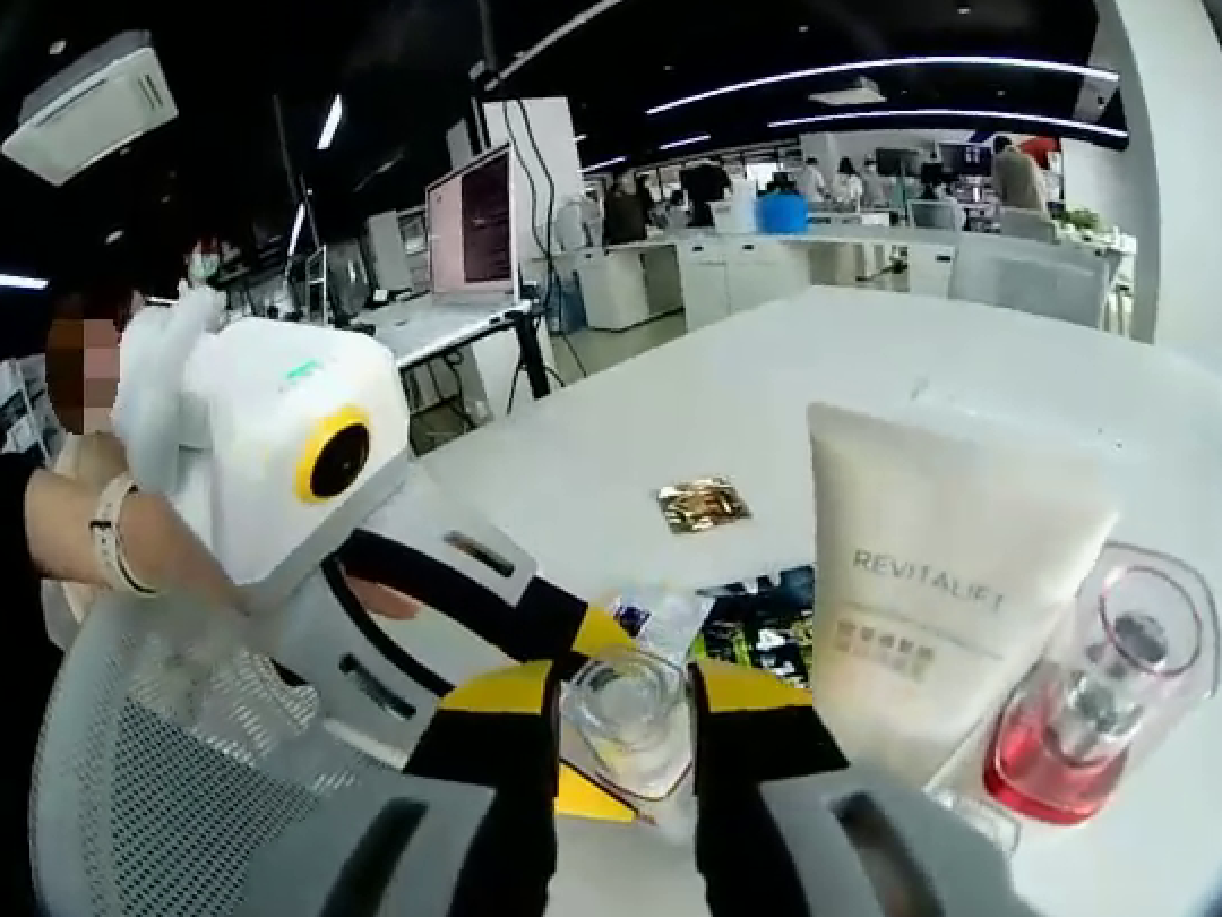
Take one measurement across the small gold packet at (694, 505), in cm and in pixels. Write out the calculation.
Real size ≈ 6.4 cm
Opposite edges: (663, 515), (736, 493)
Apparent size = √((736 − 663)² + (515 − 493)²) = 76 px
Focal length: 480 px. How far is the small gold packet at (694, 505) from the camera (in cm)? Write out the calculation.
Depth = focal length × real size / apparent size = 480 × 6.4 / 76 = 40.4 cm
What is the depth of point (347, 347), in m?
0.10
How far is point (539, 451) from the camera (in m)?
0.52
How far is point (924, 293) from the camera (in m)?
1.83
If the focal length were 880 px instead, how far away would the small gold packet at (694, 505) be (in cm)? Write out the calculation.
Depth = focal length × real size / apparent size = 880 × 6.4 / 76 = 74.1 cm
